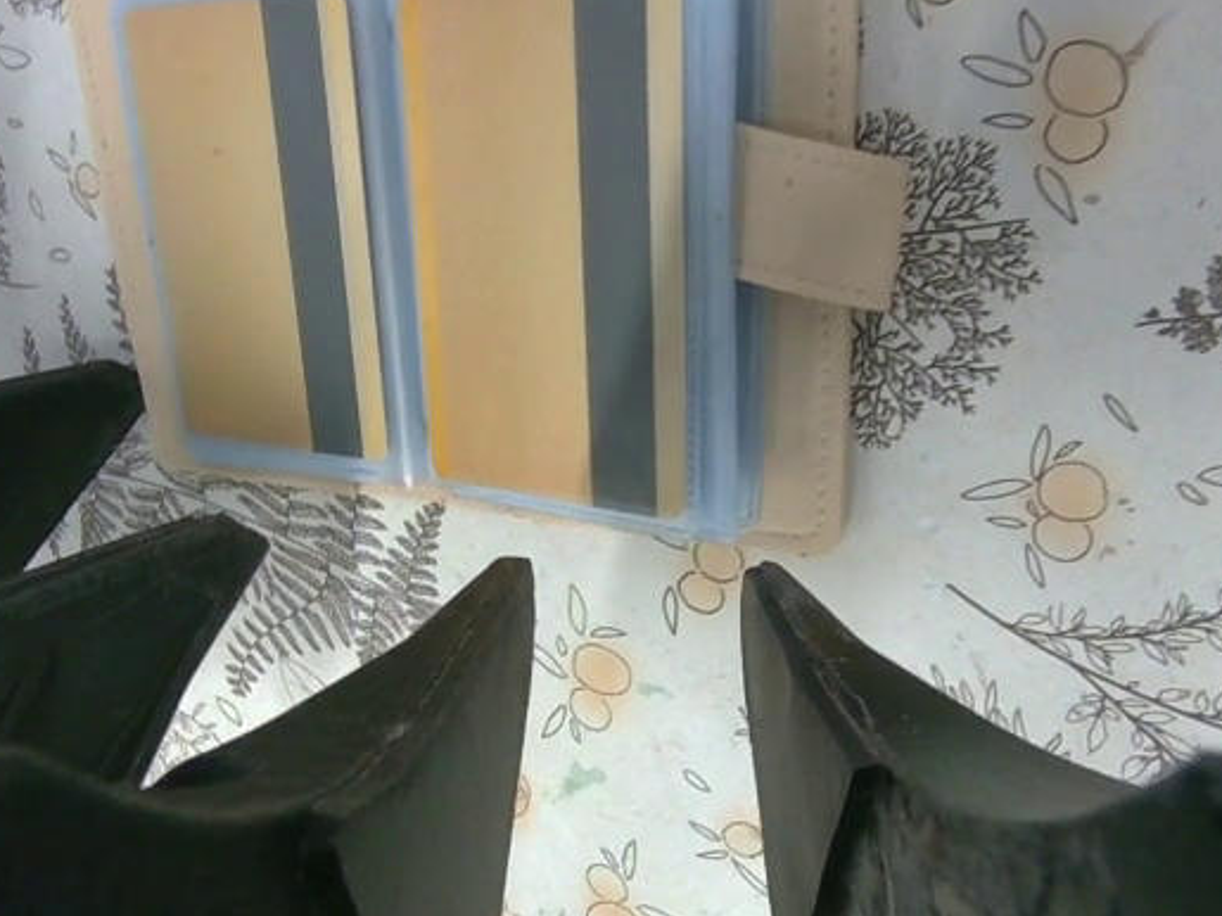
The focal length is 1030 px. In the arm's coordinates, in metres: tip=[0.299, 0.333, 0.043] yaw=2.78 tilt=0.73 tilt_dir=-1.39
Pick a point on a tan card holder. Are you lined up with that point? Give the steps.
Tan card holder: at (817, 188)
Spot straight below the gripper: (700, 533)
Error right in the image ≈ 0.016 m
Error up in the image ≈ 0.055 m
Image right, in the arm's axes = (cos(yaw), sin(yaw)) = (cos(2.78), sin(2.78)) = (-0.935, 0.354)
Image up, in the arm's axes = (-sin(yaw), cos(yaw)) = (-0.354, -0.935)
Move = error right × image right + error up × image up = 0.016 × (-0.935, 0.354) + 0.055 × (-0.354, -0.935) = (-0.034, -0.046) m
New position = tip + move = (0.299, 0.333) + (-0.034, -0.046) = (0.265, 0.287) m
Length of the move = √((-0.034)² + (-0.046)²) = 0.057 m
Lined up (within 0.02 m)? 0.057 ≥ 0.02, so no
